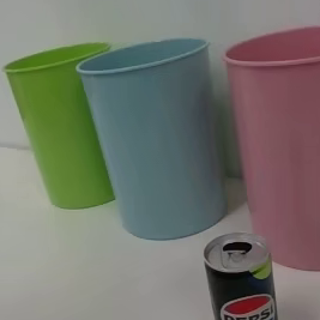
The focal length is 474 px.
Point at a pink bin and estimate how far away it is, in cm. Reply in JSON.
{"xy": [315, 143], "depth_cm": 42.6}
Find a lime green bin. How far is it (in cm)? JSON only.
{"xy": [65, 122], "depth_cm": 66.3}
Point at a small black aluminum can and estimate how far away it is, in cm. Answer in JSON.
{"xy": [241, 301], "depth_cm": 35.7}
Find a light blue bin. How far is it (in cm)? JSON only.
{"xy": [155, 136], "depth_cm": 54.0}
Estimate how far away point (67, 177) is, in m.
0.70
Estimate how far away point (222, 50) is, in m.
0.64
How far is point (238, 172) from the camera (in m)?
0.72
